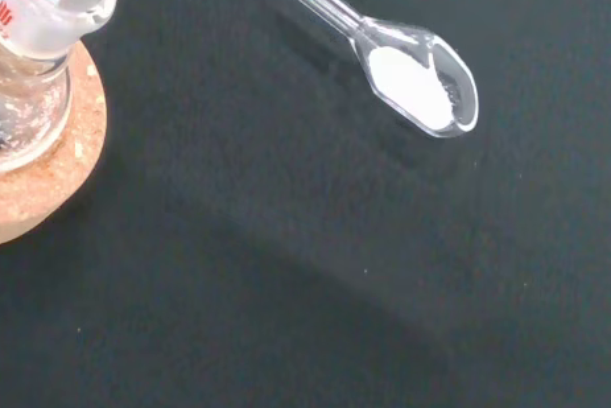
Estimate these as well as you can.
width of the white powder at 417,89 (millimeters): 21
